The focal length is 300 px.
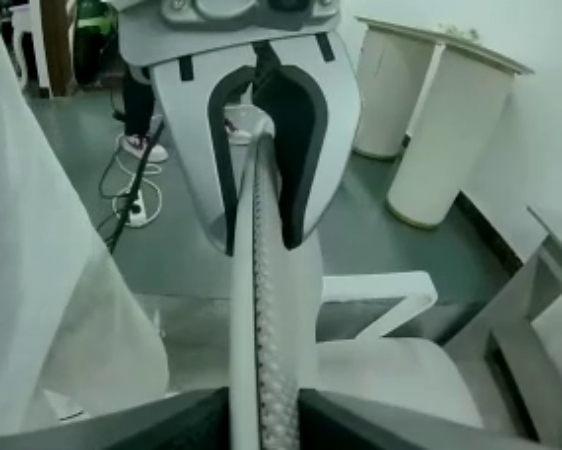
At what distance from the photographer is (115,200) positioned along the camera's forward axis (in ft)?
3.525

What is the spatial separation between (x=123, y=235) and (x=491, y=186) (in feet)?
5.259

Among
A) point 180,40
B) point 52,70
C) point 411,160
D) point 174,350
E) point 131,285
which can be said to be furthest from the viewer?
point 52,70

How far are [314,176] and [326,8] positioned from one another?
80mm

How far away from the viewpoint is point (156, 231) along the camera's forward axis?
993 millimetres

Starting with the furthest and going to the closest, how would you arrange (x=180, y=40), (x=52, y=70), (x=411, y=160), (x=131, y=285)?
(x=52, y=70), (x=411, y=160), (x=131, y=285), (x=180, y=40)

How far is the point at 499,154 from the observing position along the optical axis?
4.029ft

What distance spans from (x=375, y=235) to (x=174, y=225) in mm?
787

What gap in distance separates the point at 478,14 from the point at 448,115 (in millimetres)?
905

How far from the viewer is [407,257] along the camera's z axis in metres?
1.119

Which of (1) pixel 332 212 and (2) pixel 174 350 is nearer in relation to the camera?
(2) pixel 174 350

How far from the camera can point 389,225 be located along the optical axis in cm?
126.0

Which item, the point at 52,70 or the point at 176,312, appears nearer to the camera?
the point at 176,312

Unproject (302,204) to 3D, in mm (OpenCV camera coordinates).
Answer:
(11, -11, 151)

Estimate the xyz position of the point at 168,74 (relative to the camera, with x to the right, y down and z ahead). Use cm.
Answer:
(-5.0, -6.9, 12.3)

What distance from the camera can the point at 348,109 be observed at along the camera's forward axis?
0.144m

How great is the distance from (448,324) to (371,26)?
4.939 ft

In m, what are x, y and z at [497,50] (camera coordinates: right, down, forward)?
(1.075, -0.874, 1.200)

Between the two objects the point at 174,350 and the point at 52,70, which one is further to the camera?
the point at 52,70

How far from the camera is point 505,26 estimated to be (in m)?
1.129

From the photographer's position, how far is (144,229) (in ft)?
3.258

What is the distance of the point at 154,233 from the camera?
98.6cm

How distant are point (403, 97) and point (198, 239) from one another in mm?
1356
